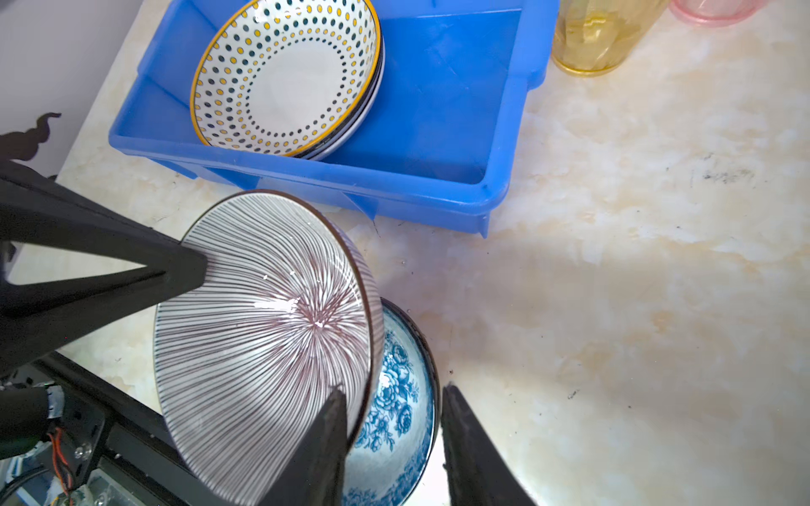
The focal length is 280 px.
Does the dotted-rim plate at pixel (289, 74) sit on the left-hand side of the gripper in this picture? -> yes
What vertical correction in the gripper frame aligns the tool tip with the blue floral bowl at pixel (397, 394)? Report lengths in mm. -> down: 88mm
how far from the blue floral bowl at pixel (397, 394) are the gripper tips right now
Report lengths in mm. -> 110mm
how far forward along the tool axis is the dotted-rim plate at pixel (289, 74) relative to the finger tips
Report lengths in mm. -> 291mm
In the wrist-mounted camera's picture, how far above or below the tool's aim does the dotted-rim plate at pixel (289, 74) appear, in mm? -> up: 99mm
